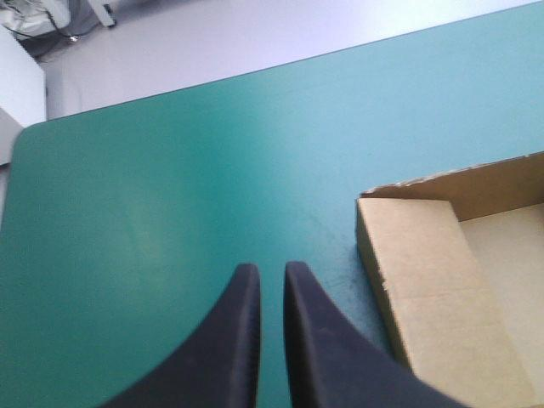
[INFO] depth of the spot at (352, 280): 43.0 centimeters
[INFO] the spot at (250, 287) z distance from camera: 9.9 centimeters
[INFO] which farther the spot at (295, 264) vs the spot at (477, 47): The spot at (477, 47)
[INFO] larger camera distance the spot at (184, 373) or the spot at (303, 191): The spot at (303, 191)
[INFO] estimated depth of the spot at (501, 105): 49.5 centimeters
